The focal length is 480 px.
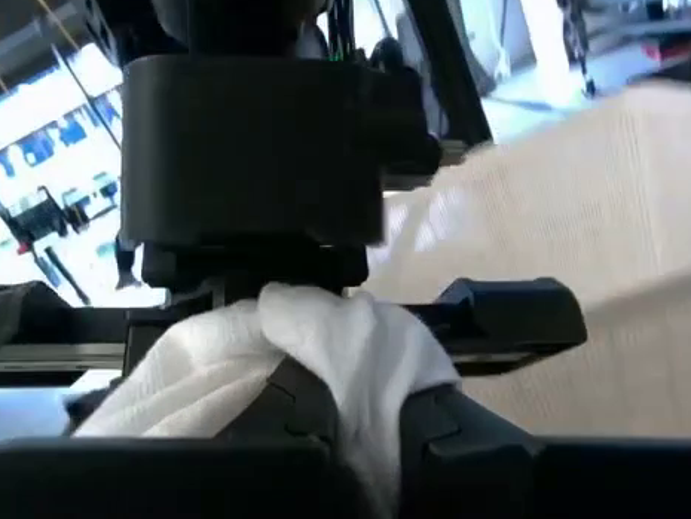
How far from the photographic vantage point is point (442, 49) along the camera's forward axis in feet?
1.88

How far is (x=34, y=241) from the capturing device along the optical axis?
3890 mm

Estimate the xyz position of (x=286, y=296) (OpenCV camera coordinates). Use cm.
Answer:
(-1.3, 0.8, 10.0)

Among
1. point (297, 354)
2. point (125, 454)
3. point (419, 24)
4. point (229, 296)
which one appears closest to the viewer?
point (125, 454)

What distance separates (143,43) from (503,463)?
18.0 cm

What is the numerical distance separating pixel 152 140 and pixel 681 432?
354mm

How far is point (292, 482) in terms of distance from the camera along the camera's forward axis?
35 millimetres

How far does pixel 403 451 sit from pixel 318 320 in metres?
0.03

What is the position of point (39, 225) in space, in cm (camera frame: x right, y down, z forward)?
(-261.6, -29.3, 386.2)

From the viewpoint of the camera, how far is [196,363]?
0.09 meters

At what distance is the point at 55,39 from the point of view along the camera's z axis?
3499 mm

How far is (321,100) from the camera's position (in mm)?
91

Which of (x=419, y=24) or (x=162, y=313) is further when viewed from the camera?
(x=419, y=24)

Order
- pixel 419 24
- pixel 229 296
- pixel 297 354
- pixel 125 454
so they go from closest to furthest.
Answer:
pixel 125 454
pixel 297 354
pixel 229 296
pixel 419 24

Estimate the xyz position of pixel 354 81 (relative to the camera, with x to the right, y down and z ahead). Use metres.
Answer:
(0.002, -0.034, 0.093)

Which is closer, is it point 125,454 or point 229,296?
point 125,454

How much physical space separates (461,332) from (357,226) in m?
0.06

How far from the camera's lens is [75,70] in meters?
3.58

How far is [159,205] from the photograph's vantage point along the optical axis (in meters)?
0.09

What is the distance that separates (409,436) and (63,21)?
4443mm

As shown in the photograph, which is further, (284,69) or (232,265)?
(232,265)

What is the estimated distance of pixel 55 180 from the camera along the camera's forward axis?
380.9cm

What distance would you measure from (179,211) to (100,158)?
4.34 meters
